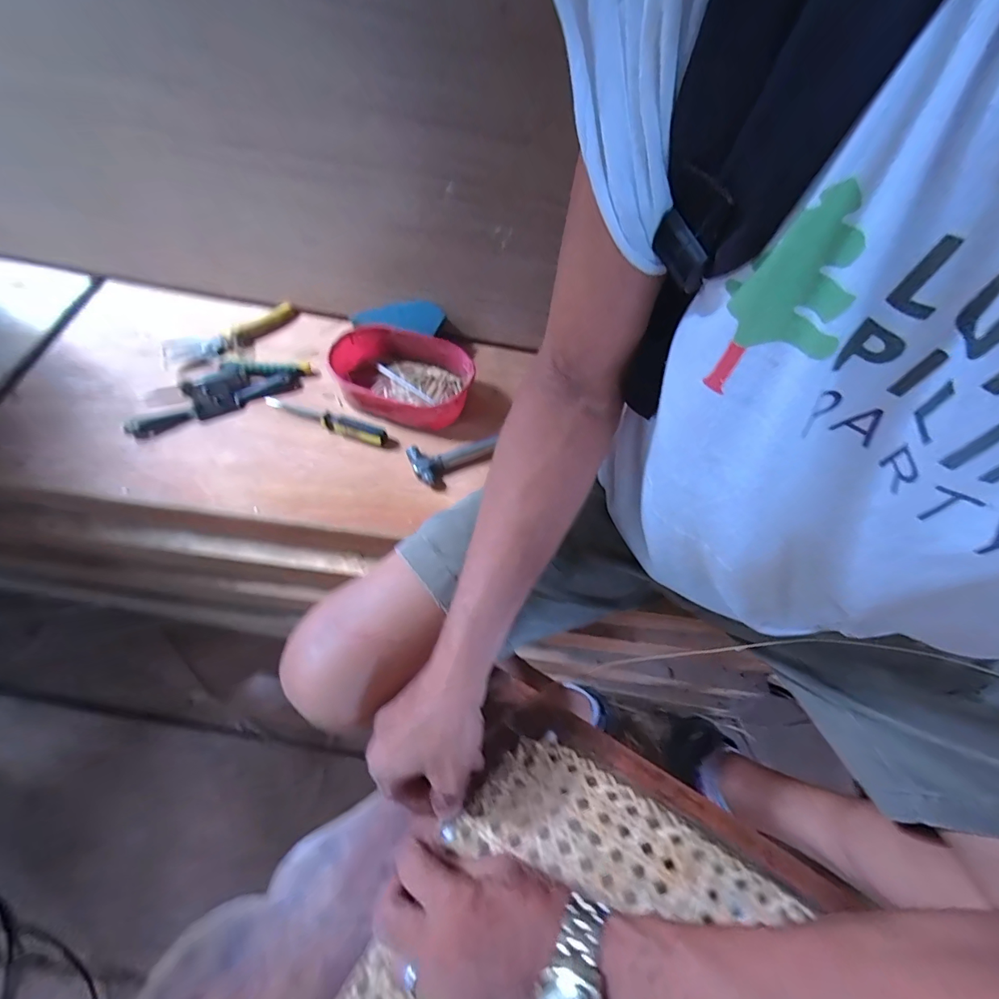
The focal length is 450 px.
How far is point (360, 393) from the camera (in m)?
0.580
